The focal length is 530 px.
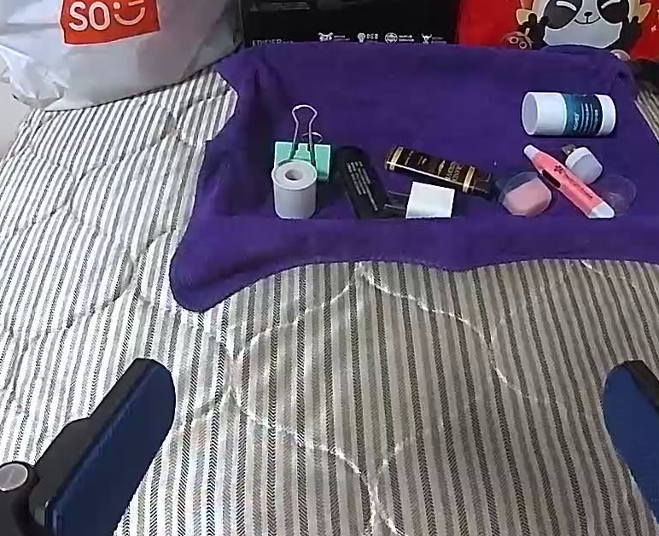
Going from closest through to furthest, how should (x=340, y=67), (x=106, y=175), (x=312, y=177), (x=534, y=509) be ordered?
1. (x=534, y=509)
2. (x=312, y=177)
3. (x=106, y=175)
4. (x=340, y=67)

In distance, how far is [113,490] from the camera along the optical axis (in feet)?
0.281

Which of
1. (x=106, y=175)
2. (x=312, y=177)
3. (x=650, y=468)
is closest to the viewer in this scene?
(x=650, y=468)

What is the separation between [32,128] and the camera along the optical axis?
437 millimetres

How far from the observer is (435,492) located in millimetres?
250

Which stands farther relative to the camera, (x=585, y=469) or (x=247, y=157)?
(x=247, y=157)

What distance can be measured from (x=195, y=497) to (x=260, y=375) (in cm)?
8.0

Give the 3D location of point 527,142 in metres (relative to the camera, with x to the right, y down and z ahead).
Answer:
(0.159, -0.100, 0.391)

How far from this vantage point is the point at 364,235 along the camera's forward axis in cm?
31.4

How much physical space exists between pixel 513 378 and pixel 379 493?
101mm

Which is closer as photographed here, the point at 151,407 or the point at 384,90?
the point at 151,407

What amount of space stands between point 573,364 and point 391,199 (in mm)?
162

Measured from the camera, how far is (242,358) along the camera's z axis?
30.2 centimetres

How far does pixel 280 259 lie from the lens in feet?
1.081

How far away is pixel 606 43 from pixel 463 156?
0.223 meters

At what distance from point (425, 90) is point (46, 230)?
33.6 cm

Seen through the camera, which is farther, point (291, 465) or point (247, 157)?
point (247, 157)

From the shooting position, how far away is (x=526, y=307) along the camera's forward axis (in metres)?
0.312

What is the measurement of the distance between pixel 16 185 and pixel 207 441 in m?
0.286

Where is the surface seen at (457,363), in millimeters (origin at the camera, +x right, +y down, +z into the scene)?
(73, 56, 294)

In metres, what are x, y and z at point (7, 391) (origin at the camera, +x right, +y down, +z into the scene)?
(-0.210, 0.084, 0.287)

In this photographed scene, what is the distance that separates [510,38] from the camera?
1.425 ft

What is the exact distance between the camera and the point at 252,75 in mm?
402
